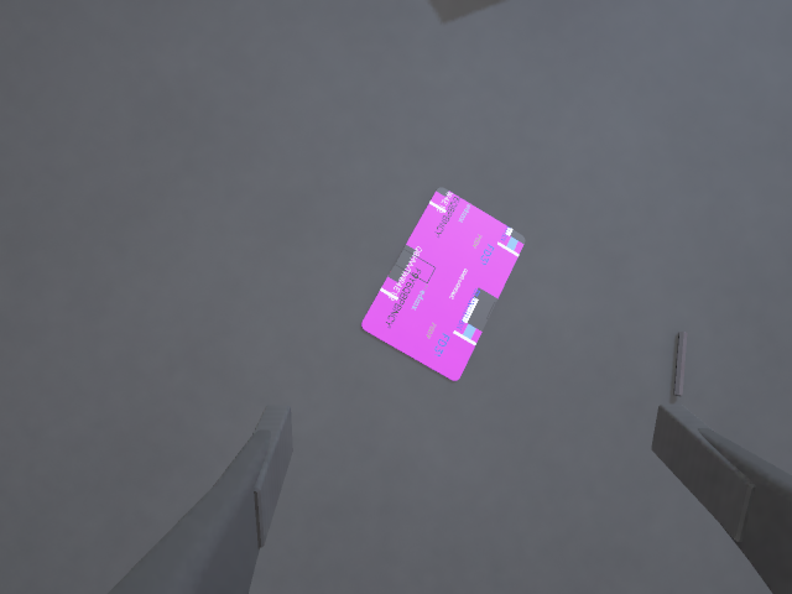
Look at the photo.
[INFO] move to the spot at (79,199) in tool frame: Left 15.8 centimetres, up 5.1 centimetres, forward 11.0 centimetres
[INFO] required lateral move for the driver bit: Right
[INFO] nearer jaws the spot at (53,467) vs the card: The card
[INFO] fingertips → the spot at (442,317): 11.3 centimetres
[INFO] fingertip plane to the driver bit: 12.1 centimetres
